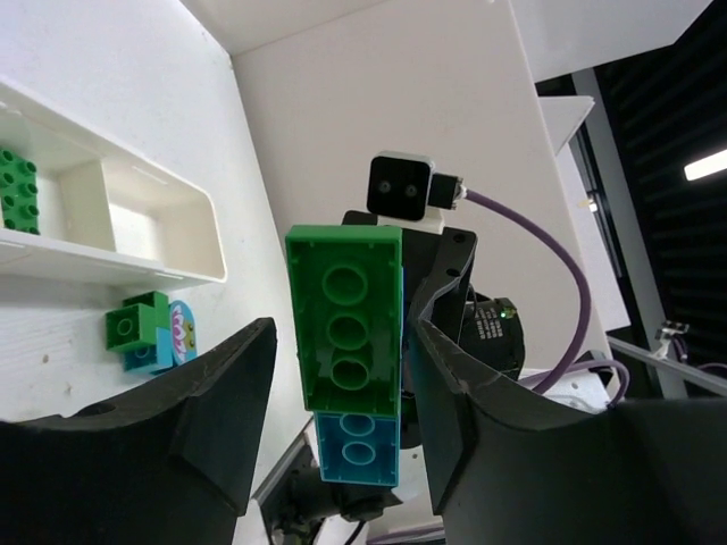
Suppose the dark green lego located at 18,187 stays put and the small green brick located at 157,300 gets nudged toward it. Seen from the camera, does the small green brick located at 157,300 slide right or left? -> left
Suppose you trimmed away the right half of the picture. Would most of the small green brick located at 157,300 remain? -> yes
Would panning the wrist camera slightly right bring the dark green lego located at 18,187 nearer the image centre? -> no
